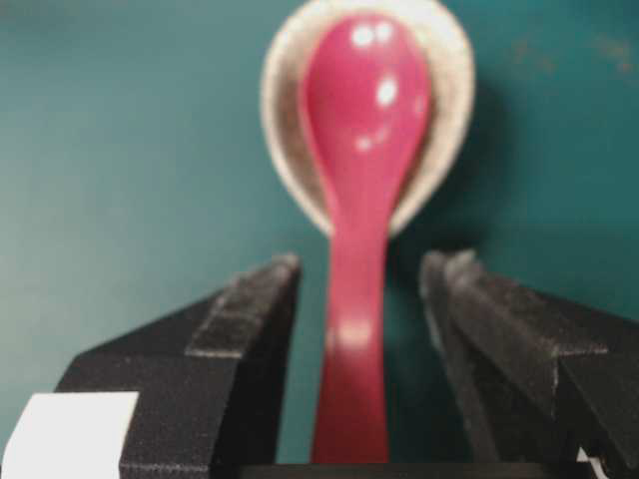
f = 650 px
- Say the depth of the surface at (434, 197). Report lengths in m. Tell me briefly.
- Relative to the camera, the surface at (434, 197) sits at a depth of 0.205 metres.
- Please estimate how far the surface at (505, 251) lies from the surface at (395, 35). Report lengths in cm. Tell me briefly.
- The Euclidean distance from the surface at (505, 251) to the surface at (395, 35) measures 7.4 centimetres.
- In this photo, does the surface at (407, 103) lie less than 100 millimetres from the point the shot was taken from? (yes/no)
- no
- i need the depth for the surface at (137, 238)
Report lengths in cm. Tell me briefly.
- In this image, the depth of the surface at (137, 238) is roughly 21.2 centimetres.
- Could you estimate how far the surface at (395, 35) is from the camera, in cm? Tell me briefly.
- From where the picture was taken, the surface at (395, 35) is about 20.0 centimetres away.
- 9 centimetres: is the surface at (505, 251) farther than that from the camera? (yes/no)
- yes
